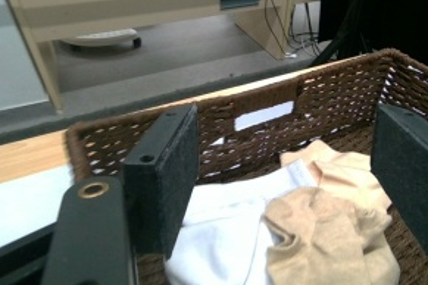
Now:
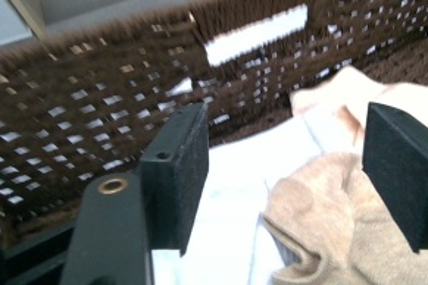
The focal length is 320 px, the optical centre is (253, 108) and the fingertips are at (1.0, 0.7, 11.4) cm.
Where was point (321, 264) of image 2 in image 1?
[295, 239]
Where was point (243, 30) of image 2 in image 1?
[256, 111]
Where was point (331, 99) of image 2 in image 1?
[306, 158]
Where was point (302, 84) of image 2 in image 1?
[288, 149]
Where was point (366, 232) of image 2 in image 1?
[321, 227]
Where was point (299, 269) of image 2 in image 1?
[282, 244]
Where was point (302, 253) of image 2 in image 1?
[284, 235]
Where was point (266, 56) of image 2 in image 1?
[268, 128]
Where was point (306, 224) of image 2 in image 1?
[288, 221]
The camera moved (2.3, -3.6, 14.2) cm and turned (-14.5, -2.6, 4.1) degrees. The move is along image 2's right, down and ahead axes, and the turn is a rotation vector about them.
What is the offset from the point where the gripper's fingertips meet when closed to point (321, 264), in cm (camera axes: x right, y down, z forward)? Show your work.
Same point in image 1: (295, 239)
Lens distortion: small
With the camera's turn undone = (295, 239) rotated by (14.5, 2.6, -4.1) degrees = (313, 149)
Disparity in y = 149 - 264 = -115 px
Pixels from centre = 149 - 108 = 41 px
Depth = (focal length * move down - pixels from centre * move ahead) / disparity = (320 * (-3.6) - 41 * 14.2) / (-115) = (-1152 - 582.2) / (-115) = -1734.2 / (-115) = 15.1 cm
Right of the camera = (x - centre x) * depth / focal length = (321 - 253) * 15.1 / 320 = 3.2 cm
Down from the camera = (y - centre y) * depth / focal length = (264 - 108) * 15.1 / 320 = 7.4 cm
From the fingertips = (right, down, depth) - fingertips = (3.2, 7.4, 15.1) - (1.0, 0.7, 11.4) = (2.2, 6.7, 3.7) cm
Between the fingers? no
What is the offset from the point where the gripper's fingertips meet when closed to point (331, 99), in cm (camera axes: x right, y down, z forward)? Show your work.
Same point in image 1: (306, 158)
Lens distortion: small
With the camera's turn undone = (306, 158) rotated by (14.5, 2.6, -4.1) degrees = (321, 72)
Disparity in y = 72 - 99 = -27 px
Pixels from centre = 72 - 108 = -36 px
Depth = (focal length * move down - pixels from centre * move ahead) / disparity = (320 * (-3.6) - (-36) * 14.2) / (-27) = (-1152 - (-511.2)) / (-27) = -640.8 / (-27) = 23.7 cm
Right of the camera = (x - centre x) * depth / focal length = (331 - 253) * 23.7 / 320 = 5.8 cm
Down from the camera = (y - centre y) * depth / focal length = (99 - 108) * 23.7 / 320 = -0.7 cm
From the fingertips = (right, down, depth) - fingertips = (5.8, -0.7, 23.7) - (1.0, 0.7, 11.4) = (4.8, -1.4, 12.3) cm
Between the fingers? no
